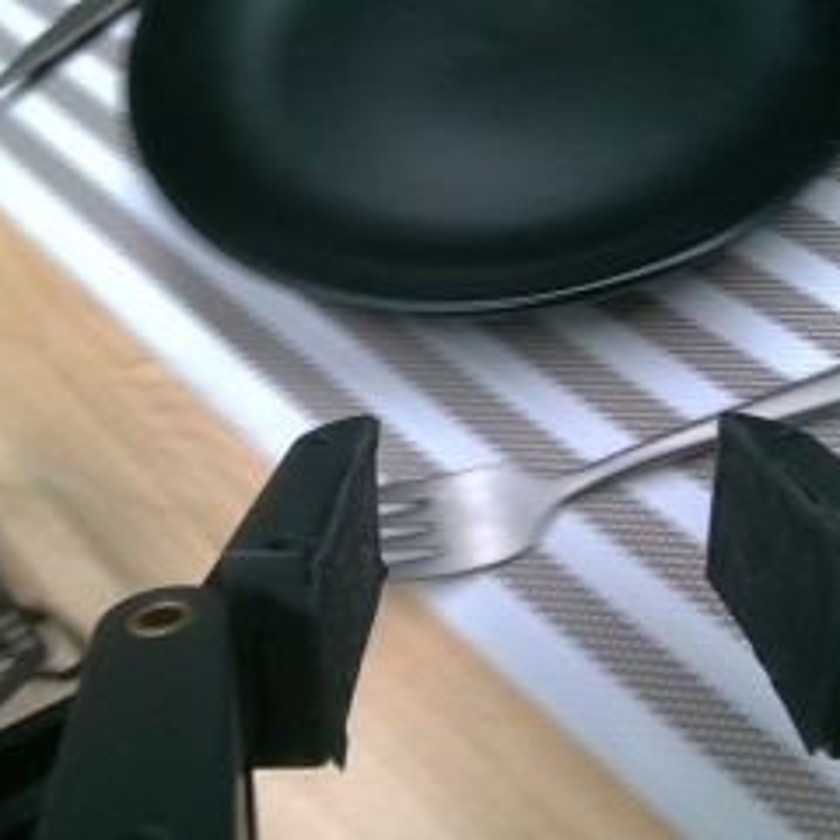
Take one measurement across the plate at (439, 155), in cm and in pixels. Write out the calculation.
Physical size: about 17.2 cm
Edge pixels: (141, 155), (831, 155)
Size in the image = 831 - 141 = 690 px
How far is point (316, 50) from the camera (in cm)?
23.5
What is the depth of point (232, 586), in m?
0.070
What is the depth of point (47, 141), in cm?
24.9
